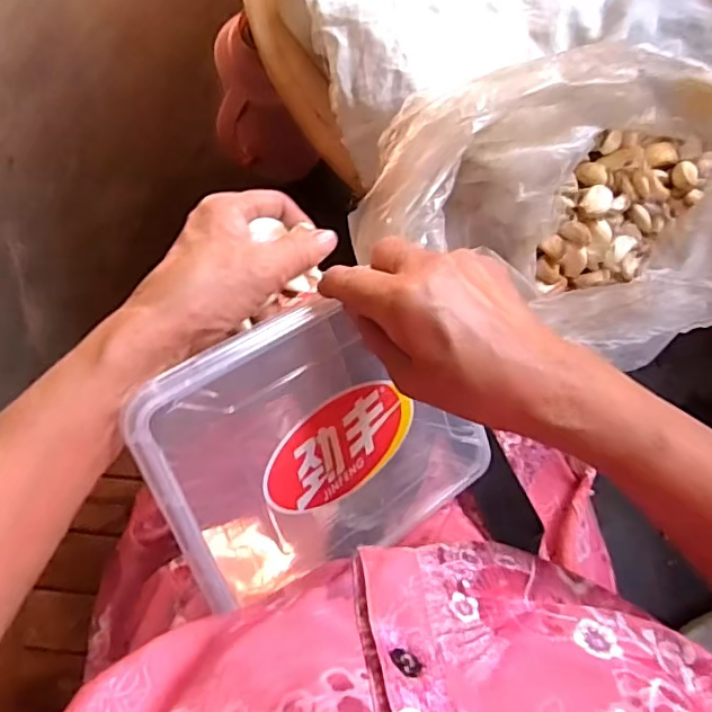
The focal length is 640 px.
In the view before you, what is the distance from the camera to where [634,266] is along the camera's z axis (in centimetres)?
47.0

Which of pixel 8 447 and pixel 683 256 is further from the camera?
pixel 683 256

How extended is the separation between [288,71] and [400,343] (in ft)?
1.090

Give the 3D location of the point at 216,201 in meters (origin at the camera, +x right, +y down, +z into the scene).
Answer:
(-0.072, -0.082, 0.328)

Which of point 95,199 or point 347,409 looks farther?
point 95,199

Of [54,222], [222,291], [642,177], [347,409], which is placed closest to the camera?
[222,291]

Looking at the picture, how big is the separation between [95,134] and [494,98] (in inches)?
32.10

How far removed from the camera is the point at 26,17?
98.5cm

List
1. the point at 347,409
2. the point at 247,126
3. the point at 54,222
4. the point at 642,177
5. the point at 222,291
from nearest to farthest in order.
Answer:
the point at 222,291 < the point at 347,409 < the point at 642,177 < the point at 247,126 < the point at 54,222

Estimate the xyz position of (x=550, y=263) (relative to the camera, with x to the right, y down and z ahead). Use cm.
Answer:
(14.3, -7.0, 46.3)

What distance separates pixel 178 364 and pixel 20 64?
93.5cm

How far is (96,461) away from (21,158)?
879 mm

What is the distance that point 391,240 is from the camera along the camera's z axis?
0.318 m

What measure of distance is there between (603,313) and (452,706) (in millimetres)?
308

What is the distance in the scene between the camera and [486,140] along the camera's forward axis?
0.440 meters

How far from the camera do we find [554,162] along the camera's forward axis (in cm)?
43.2

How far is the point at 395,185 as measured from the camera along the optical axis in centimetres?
40.6

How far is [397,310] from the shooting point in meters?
0.278

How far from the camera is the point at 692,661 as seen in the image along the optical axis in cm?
27.8

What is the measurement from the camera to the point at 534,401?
272 mm

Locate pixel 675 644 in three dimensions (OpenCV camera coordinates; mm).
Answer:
(139, 124, 284)

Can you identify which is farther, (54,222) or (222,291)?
(54,222)

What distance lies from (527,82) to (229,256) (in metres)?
0.212
